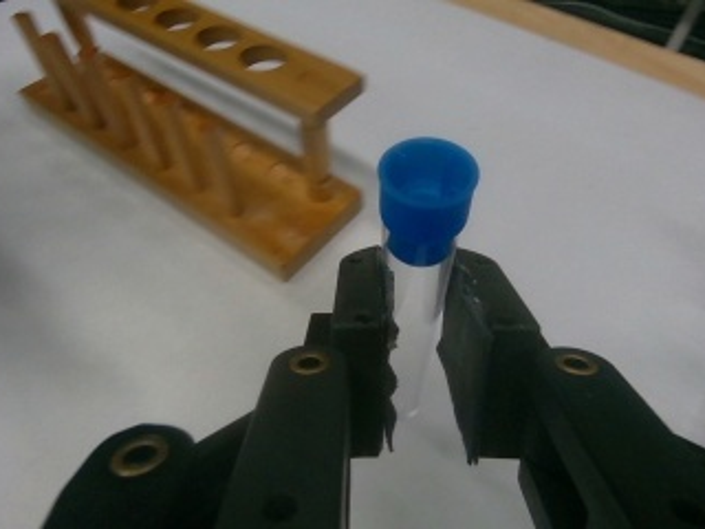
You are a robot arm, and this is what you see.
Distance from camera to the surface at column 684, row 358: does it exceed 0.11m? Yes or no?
Yes.

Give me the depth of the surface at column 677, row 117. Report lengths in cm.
33.3cm.

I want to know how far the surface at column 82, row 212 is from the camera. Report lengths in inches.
11.0in.

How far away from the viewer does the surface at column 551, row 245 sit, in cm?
26.3cm.

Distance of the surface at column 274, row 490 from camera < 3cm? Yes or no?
No.

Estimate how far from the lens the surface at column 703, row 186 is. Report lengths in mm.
291mm.

